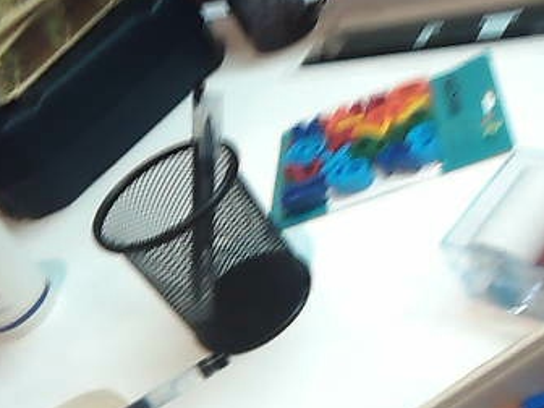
The teal letter card seen at x=392, y=131 is it farther from camera than the surface at x=216, y=319?

Yes

The surface at x=2, y=360 vs the surface at x=530, y=122, which is nearer the lens? Use a full sentence.

Between the surface at x=2, y=360 and the surface at x=530, y=122, the one that comes first in depth is the surface at x=530, y=122.

Is the surface at x=295, y=209 further away from the camera than the surface at x=350, y=18?

No

